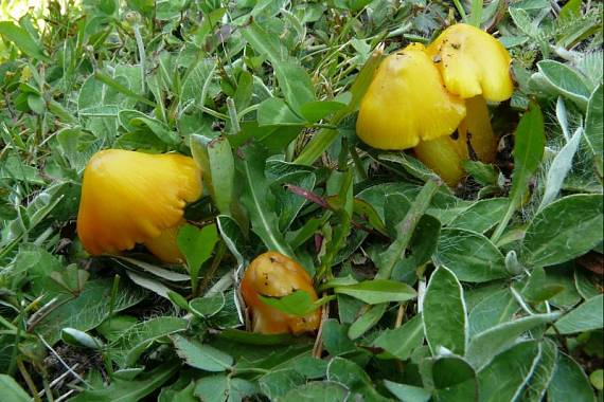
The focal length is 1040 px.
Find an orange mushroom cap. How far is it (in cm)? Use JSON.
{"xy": [277, 286], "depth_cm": 29.8}
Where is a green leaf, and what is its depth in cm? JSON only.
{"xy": [523, 161], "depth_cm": 31.4}
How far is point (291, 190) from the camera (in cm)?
32.8
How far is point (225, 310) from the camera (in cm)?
31.7
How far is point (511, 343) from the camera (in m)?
0.273
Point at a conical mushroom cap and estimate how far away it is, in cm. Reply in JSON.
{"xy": [134, 198], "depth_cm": 30.7}
